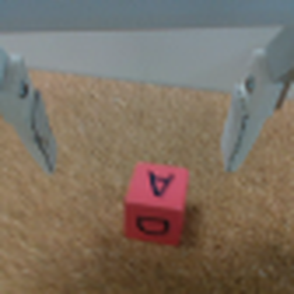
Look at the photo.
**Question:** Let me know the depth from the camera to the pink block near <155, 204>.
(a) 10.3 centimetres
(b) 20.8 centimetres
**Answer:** b

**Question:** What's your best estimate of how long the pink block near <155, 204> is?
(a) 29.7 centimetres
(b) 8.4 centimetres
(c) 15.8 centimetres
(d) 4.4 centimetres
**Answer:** d

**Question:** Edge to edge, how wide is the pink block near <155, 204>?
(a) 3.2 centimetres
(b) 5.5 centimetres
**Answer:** a

